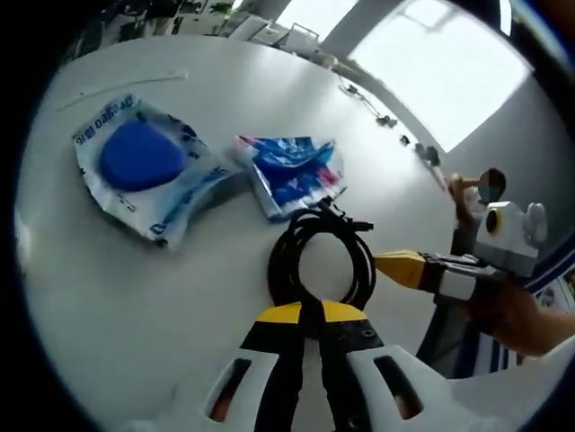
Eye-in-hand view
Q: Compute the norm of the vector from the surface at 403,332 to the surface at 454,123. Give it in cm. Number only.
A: 208.3
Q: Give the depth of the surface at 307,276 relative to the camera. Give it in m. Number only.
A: 0.169
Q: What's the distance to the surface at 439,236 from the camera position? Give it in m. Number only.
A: 0.428
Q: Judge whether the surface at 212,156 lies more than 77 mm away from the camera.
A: Yes.
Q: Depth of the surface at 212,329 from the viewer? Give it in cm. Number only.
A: 10.6
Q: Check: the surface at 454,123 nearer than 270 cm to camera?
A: Yes.
